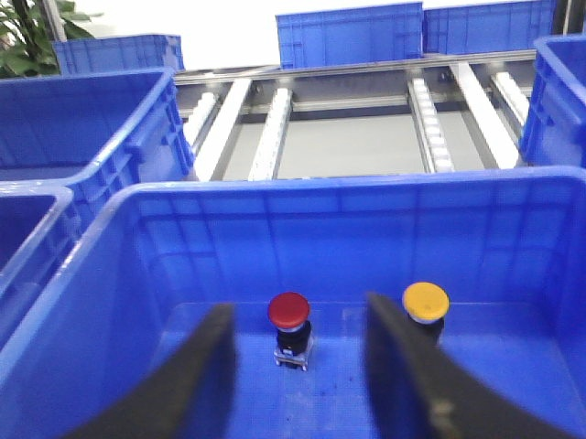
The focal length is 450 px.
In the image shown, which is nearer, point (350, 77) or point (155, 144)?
point (155, 144)

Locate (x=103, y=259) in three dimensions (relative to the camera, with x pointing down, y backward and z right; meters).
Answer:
(0.043, -0.389, -0.161)

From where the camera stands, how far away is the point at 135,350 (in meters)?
0.436

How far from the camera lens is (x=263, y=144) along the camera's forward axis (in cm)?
85.1

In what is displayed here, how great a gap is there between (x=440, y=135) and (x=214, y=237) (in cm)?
50.2

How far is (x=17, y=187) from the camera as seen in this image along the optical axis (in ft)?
1.515

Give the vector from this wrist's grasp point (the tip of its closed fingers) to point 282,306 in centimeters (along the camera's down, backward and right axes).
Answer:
(5.7, -29.4, -1.0)

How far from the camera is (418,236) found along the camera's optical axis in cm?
43.2

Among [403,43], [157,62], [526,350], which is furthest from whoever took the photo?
[157,62]

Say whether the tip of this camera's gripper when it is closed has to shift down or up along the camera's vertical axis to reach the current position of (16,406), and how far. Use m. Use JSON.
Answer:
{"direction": "down", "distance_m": 0.094}

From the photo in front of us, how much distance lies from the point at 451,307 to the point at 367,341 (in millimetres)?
407

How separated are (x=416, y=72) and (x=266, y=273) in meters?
0.716

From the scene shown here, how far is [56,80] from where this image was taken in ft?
2.392

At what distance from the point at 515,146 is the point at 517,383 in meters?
0.424

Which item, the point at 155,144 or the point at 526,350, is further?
the point at 155,144

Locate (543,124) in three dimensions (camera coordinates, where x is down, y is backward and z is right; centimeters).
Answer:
(-11.5, -61.8, 34.4)

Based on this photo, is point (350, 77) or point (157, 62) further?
point (157, 62)

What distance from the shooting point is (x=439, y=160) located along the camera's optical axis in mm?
725

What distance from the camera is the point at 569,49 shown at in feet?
2.089

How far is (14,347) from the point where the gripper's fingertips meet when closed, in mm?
264

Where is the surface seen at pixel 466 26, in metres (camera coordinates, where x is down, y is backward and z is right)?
(-0.648, -1.616, 0.627)

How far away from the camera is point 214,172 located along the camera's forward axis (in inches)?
29.38

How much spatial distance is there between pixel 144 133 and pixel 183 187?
0.186 m

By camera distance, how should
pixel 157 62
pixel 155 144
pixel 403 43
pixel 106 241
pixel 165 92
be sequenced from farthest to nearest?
pixel 157 62 > pixel 403 43 > pixel 165 92 > pixel 155 144 > pixel 106 241

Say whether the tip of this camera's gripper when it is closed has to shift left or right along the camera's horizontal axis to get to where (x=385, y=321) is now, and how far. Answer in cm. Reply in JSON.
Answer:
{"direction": "right", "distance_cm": 1.7}

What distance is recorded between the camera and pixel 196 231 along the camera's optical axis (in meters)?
0.456
